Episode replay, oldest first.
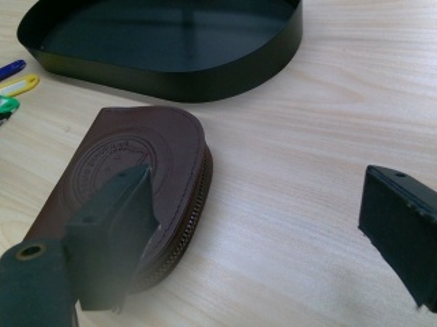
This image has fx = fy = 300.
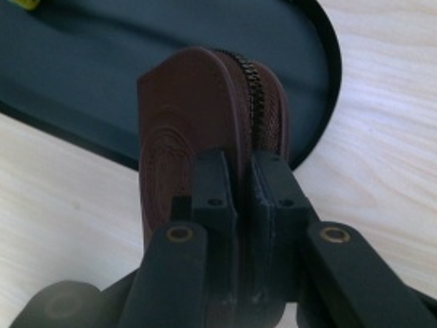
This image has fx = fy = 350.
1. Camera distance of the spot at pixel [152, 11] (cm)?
Approx. 25.0 cm.
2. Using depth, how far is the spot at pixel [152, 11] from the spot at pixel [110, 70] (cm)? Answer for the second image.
Approx. 5.2 cm.
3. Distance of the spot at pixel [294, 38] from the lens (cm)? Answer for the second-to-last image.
Approx. 21.8 cm.
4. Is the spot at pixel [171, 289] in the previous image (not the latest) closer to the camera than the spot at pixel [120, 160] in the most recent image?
Yes.
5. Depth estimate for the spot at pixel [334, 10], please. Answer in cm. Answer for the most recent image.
Approx. 24.3 cm.
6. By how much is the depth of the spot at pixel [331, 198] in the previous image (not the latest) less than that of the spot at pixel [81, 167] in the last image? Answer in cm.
10.8 cm.
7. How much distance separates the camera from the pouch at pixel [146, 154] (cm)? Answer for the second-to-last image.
Approx. 17.0 cm.
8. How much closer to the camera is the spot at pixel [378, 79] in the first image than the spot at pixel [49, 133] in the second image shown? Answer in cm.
7.1 cm.
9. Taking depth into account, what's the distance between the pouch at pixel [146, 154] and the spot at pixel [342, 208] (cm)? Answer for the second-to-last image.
Approx. 11.1 cm.
